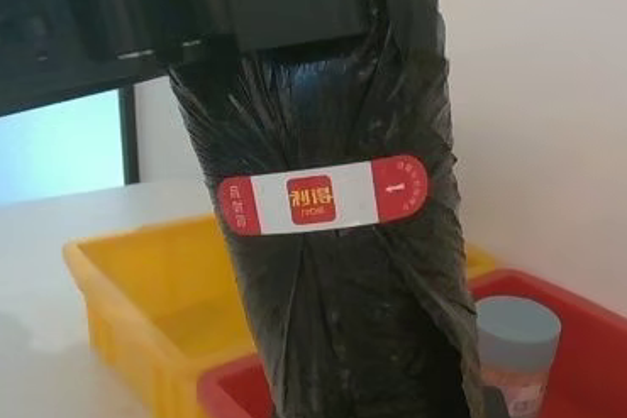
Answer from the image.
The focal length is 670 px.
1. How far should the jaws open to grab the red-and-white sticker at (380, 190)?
1.1 cm
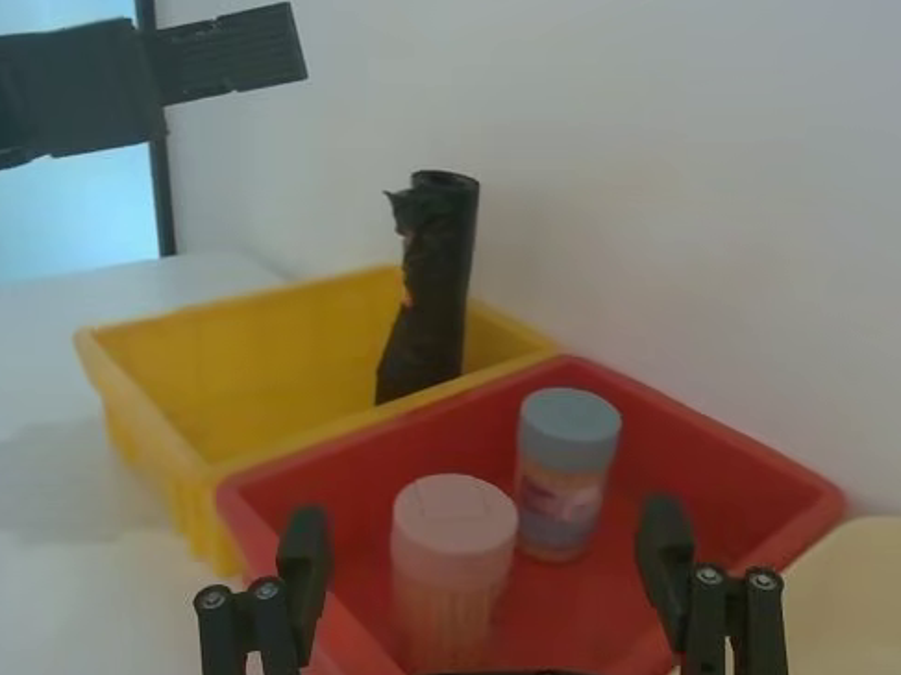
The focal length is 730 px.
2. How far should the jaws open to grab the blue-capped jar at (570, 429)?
4.3 cm
